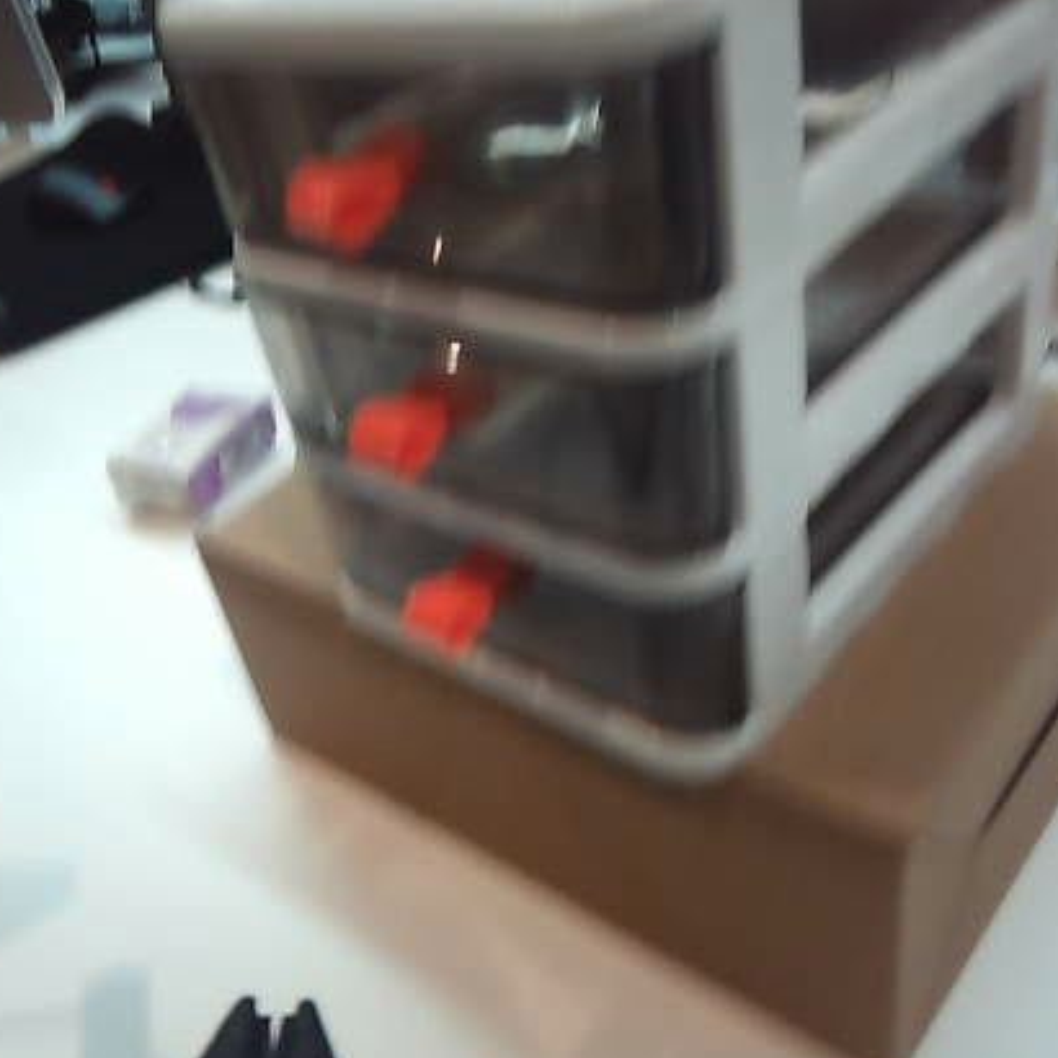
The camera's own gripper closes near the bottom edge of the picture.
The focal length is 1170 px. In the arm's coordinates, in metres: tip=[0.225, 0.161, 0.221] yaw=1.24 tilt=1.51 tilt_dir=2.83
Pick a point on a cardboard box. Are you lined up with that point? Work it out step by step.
Cardboard box: pixel (829, 881)
Where the gripper would land if lowered vertically: below the picture
Error right in the picture ≈ 0.080 m
Error up in the picture ≈ 0.126 m
Picture right, in the arm's axes = (cos(yaw), sin(yaw)) = (cos(1.24), sin(1.24)) = (0.325, 0.946)
Picture up, in the arm's axes = (-sin(yaw), cos(yaw)) = (-0.946, 0.325)
Move = error right * picture right + error up * picture up = 0.080 * (0.325, 0.946) + 0.126 * (-0.946, 0.325) = (-0.093, 0.117) m
Goal = tip + move = (0.225, 0.161) + (-0.093, 0.117) = (0.132, 0.278) m
Distance to move = sqrt((-0.093)^2 + 0.117^2) = 0.149 m
Lined up (within 0.02 m)? 0.149 >= 0.02, so no
